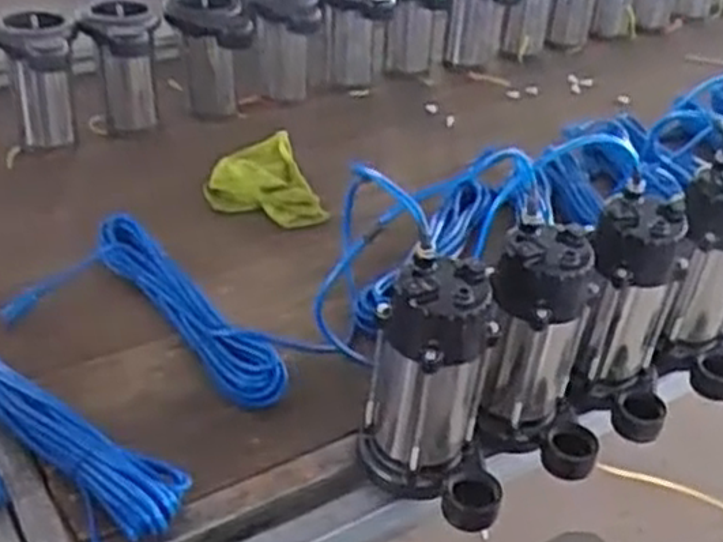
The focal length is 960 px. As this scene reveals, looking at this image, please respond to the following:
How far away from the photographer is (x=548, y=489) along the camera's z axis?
2.00 m

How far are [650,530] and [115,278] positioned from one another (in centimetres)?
126.2

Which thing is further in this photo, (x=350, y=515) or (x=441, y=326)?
(x=350, y=515)

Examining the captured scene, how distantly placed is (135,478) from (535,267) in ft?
1.41

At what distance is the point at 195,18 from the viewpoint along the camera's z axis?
5.446ft

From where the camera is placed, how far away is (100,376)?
3.841 feet

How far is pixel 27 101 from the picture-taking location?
5.214 ft

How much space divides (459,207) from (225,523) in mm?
603

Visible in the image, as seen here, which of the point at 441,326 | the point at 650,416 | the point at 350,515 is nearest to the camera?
the point at 441,326

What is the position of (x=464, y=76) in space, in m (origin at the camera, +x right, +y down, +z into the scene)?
(0.200, -0.374, 1.870)

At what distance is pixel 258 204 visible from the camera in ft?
4.76

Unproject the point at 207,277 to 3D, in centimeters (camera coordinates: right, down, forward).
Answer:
(-22.7, 0.9, 143.5)

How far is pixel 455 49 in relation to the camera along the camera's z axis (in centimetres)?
194.2

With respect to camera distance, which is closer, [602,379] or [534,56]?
[602,379]

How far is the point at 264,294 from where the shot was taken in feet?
4.51

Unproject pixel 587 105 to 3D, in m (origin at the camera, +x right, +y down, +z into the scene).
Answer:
(0.447, -0.327, 1.907)

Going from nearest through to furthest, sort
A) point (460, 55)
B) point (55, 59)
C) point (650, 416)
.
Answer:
point (650, 416) < point (55, 59) < point (460, 55)

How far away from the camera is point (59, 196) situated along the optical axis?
4.757 ft

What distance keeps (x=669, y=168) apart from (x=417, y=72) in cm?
70.6

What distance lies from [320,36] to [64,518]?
3.656 ft

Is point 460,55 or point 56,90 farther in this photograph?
point 460,55

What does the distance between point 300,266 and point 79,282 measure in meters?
0.29

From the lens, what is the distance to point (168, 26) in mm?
1671
